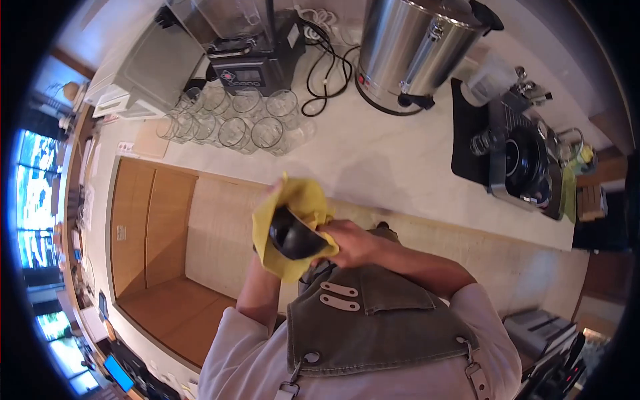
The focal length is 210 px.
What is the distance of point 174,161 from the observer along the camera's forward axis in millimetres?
611

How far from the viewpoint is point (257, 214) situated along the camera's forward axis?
262mm

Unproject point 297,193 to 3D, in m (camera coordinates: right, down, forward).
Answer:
(-0.045, -0.012, 0.296)

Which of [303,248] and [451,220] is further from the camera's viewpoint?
[451,220]

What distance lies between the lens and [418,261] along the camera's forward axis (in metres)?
0.347

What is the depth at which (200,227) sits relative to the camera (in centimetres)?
153.9

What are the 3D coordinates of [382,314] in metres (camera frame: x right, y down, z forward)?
(0.079, 0.164, 0.258)

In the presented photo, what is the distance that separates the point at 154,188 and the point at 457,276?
160.0cm

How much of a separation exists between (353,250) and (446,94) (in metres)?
0.656

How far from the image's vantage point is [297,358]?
184 millimetres

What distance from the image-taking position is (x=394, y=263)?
0.339 m

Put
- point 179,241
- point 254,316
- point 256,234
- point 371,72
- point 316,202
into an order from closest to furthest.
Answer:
point 256,234 → point 316,202 → point 254,316 → point 371,72 → point 179,241

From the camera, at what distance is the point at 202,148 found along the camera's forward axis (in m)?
0.590

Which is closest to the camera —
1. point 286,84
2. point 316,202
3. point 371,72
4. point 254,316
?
point 316,202

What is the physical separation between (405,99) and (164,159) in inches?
33.76

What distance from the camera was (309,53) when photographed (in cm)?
58.7

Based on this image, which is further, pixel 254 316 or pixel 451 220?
pixel 451 220

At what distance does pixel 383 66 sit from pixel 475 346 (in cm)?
61.1

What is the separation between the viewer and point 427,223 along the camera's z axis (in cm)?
140.1

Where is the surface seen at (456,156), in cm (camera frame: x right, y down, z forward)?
(41.9, -14.7, 56.3)

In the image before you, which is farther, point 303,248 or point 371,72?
point 371,72

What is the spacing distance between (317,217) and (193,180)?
5.278 feet

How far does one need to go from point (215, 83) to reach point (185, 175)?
3.161 feet
